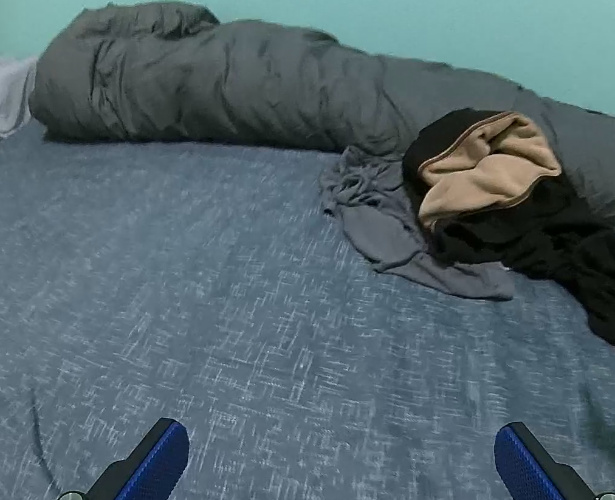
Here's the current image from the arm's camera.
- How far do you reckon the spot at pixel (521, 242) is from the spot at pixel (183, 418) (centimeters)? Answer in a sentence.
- Between the spot at pixel (521, 242) and the spot at pixel (183, 418), the distance is 40.0 centimeters.
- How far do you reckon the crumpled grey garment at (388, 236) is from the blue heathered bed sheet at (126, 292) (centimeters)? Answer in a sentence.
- Between the crumpled grey garment at (388, 236) and the blue heathered bed sheet at (126, 292), the distance is 27.0 centimeters.
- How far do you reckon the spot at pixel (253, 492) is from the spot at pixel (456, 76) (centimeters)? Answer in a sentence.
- Between the spot at pixel (253, 492) and the spot at pixel (456, 76), the distance is 69.8 centimeters.
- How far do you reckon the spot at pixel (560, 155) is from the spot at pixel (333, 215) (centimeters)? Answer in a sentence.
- Between the spot at pixel (560, 155) and the spot at pixel (333, 215), the distance is 40.0 centimeters.
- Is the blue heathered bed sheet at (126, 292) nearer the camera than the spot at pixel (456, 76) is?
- Yes.
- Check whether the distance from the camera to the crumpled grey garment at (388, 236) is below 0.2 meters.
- No.
